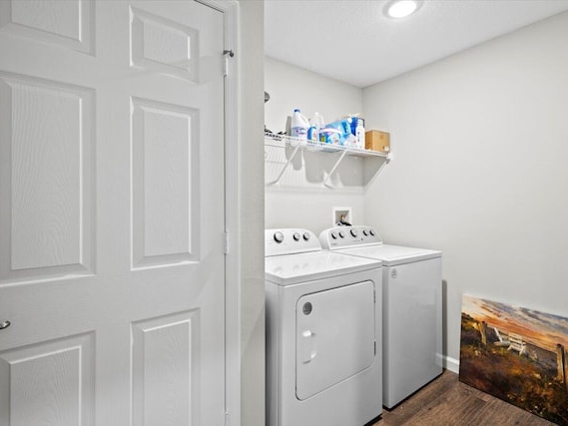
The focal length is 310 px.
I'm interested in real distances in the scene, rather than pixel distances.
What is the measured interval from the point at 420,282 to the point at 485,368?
76cm

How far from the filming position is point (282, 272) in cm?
164

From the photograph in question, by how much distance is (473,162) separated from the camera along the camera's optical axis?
2338mm

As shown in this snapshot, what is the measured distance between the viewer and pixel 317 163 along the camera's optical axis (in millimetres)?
2747

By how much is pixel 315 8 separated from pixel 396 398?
2.53m

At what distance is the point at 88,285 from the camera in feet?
3.44

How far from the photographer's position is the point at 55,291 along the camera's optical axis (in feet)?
3.27

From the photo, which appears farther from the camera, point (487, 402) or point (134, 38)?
point (487, 402)

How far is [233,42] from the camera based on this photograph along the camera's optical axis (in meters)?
1.35

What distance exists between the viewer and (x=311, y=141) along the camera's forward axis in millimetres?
2400

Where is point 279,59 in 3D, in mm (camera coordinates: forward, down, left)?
(2506, -1228, 40)

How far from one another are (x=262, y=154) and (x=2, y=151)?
3.00 ft

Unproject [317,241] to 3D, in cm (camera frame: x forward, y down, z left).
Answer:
(239, 22, -26)

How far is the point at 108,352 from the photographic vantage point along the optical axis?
1.08m

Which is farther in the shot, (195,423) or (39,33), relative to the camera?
(195,423)

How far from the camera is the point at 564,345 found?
1.89 metres

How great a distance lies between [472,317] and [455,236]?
0.60 m

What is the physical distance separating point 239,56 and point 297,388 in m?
1.61

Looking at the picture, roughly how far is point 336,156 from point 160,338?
2.15m

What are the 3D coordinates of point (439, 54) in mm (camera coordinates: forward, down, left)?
(2433, -1232, -1208)

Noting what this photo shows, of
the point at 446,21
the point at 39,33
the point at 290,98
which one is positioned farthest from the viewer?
the point at 290,98

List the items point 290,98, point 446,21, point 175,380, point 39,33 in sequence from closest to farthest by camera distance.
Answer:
point 39,33 → point 175,380 → point 446,21 → point 290,98

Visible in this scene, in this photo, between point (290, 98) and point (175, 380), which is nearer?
point (175, 380)
